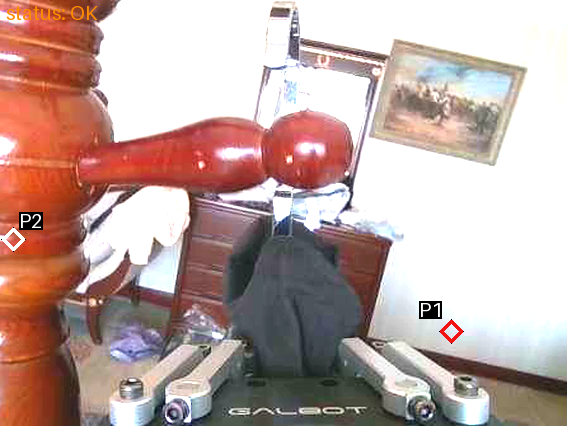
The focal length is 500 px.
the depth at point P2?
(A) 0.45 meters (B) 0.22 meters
(B)

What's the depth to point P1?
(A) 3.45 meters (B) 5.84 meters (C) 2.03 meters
(A)

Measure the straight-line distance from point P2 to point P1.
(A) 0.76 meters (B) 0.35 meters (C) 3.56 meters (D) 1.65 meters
(C)

